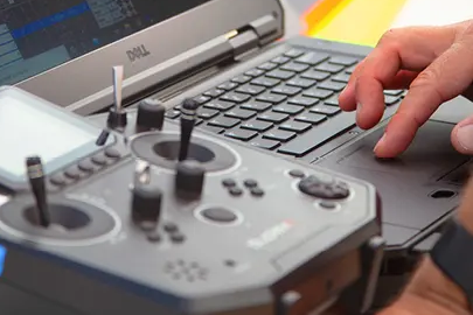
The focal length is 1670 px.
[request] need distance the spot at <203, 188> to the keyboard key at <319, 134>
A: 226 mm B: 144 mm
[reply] A: 226 mm
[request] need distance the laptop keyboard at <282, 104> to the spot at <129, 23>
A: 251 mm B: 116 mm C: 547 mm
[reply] B: 116 mm
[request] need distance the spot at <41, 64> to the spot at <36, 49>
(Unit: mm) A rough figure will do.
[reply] 10 mm.
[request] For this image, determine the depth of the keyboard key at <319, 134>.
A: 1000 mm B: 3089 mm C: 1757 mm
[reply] A: 1000 mm
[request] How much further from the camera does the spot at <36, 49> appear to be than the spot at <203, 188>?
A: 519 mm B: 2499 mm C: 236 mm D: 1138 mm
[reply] C: 236 mm
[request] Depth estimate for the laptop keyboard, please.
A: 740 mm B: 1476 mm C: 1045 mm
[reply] C: 1045 mm
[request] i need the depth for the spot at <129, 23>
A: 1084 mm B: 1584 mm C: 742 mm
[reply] A: 1084 mm
